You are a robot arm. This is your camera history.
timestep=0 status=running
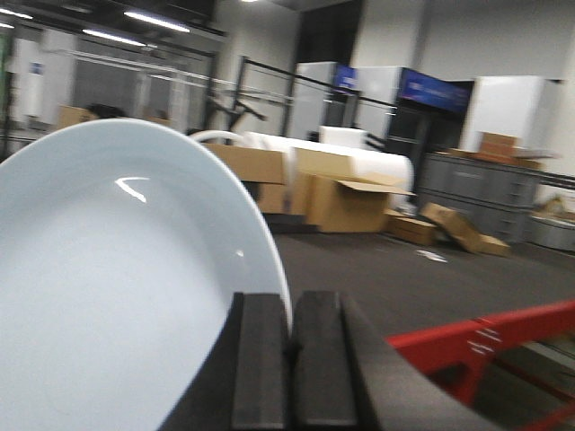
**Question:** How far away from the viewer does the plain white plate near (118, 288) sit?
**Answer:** about 19.5 cm

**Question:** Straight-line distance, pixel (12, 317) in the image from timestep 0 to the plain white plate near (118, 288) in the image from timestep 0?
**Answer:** about 4.6 cm

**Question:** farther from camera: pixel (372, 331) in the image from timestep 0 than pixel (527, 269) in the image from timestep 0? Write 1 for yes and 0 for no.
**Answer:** 0

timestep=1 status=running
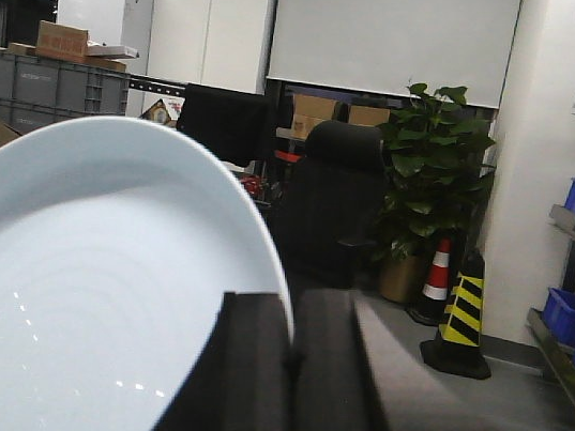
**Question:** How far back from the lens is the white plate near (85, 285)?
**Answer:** about 17.7 cm

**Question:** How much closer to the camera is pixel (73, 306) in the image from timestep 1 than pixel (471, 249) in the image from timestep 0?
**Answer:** 175.6 cm

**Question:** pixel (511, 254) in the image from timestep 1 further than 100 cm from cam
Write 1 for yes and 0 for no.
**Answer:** 1

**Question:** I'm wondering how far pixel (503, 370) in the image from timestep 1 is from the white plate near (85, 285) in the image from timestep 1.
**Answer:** about 275.5 cm

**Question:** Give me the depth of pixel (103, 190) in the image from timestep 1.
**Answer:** about 18.7 cm

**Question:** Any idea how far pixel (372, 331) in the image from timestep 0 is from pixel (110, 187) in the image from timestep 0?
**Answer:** about 14.8 cm

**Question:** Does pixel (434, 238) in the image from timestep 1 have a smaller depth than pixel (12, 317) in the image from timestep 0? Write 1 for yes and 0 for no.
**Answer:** 0

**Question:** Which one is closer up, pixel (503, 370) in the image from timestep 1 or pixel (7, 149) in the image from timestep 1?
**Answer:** pixel (7, 149) in the image from timestep 1

